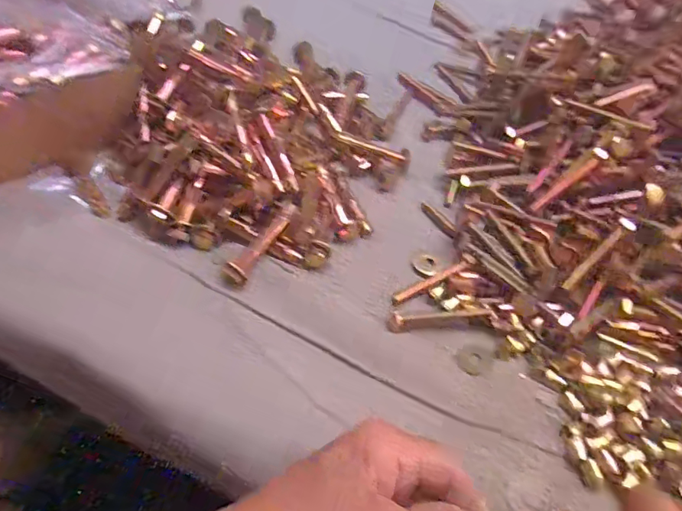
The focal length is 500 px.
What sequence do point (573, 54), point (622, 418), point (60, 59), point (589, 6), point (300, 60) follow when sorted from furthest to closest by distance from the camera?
point (589, 6) → point (300, 60) → point (573, 54) → point (60, 59) → point (622, 418)

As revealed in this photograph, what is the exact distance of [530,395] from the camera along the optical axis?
0.29m

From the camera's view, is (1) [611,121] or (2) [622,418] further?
(1) [611,121]

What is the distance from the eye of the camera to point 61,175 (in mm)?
373

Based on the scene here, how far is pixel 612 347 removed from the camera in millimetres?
303

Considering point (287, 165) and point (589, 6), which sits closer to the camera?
point (287, 165)

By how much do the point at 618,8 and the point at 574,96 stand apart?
302 mm

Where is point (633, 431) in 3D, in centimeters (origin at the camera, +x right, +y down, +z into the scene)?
(15.5, 9.3, 26.6)

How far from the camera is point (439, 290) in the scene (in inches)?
12.78

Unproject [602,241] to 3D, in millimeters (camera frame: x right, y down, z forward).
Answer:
(166, -9, 319)

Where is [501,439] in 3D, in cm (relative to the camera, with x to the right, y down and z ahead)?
(8.8, 10.1, 27.7)

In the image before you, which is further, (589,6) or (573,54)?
(589,6)

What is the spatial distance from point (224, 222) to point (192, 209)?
23 mm

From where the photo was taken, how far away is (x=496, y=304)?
0.32 metres

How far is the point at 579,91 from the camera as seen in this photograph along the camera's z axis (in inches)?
14.76

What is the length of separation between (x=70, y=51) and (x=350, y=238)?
232 millimetres

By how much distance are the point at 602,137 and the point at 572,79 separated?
52mm

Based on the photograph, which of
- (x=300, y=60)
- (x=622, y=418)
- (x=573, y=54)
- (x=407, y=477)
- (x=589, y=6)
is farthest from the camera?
(x=589, y=6)

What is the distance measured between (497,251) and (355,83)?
0.643ft

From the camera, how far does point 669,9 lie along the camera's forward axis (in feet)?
1.85

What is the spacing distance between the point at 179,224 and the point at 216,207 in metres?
0.03

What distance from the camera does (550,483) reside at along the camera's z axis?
0.26m

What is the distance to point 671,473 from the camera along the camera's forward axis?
0.833ft
